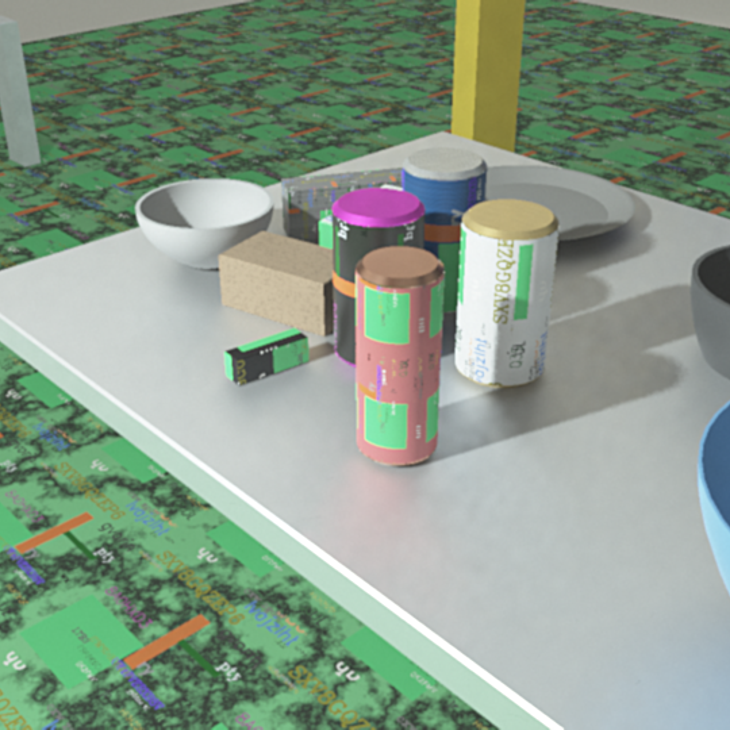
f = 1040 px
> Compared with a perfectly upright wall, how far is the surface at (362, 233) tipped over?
0 deg.
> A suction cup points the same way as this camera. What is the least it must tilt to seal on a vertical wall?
30 deg.
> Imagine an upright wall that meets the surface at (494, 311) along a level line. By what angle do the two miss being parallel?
0 deg.
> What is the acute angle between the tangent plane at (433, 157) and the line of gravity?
90 deg.
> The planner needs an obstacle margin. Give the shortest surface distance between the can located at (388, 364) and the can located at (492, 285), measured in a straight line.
7 cm.
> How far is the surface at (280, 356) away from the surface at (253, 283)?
10 cm.
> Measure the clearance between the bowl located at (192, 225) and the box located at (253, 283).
1 cm.
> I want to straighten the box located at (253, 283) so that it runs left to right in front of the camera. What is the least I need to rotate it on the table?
33 deg.
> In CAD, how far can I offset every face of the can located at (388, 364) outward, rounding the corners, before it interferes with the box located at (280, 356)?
10 cm.
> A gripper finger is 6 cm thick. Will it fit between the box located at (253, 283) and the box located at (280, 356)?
No.
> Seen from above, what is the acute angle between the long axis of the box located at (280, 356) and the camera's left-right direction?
36 deg.
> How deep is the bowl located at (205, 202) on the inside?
5 cm.
